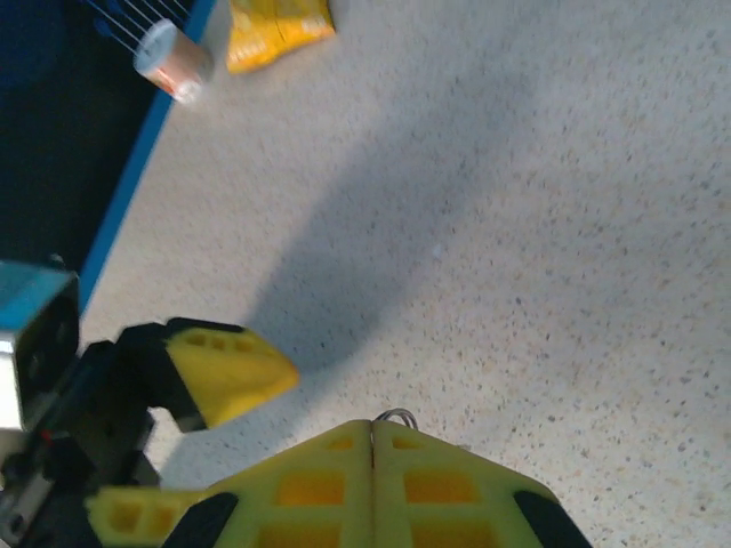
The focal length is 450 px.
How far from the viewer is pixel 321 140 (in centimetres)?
43.6

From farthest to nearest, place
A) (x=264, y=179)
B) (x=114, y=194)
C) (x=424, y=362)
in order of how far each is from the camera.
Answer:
(x=114, y=194) > (x=264, y=179) > (x=424, y=362)

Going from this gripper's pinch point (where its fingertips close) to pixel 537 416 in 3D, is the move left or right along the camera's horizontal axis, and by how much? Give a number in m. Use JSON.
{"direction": "right", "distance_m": 0.099}

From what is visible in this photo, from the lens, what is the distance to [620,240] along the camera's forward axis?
0.27 m

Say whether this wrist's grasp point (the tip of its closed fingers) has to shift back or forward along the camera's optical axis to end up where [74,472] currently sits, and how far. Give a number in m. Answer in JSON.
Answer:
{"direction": "forward", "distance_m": 0.078}

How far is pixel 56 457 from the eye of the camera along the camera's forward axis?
6.53 inches

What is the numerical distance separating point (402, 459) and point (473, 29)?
403mm

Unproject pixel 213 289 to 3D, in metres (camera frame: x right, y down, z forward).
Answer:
(-0.155, 0.011, 0.450)

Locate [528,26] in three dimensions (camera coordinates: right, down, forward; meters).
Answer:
(0.129, -0.201, 0.353)

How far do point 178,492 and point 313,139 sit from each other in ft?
1.18

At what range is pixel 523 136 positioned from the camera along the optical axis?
0.33 metres

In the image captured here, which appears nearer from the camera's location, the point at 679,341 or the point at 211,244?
the point at 679,341

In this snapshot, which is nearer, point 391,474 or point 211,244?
point 391,474

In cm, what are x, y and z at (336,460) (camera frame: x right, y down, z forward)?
(-0.5, 3.0, 7.4)

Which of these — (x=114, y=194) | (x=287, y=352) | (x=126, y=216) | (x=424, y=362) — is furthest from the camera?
(x=114, y=194)

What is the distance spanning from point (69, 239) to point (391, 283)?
1.661ft

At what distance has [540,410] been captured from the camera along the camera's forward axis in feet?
0.86

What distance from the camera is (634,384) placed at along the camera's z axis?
0.800ft

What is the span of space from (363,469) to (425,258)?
27.3 cm

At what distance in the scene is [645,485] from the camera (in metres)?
0.23

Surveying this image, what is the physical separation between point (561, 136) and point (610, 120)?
31mm

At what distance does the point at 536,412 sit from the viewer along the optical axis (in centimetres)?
26.5

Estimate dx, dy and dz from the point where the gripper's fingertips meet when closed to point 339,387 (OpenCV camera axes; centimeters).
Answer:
(-2.2, 4.8, 24.6)

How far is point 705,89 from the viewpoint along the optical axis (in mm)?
272

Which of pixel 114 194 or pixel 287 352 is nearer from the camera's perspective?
pixel 287 352

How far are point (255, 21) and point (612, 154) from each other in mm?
396

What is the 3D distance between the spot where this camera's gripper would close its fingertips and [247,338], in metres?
0.15
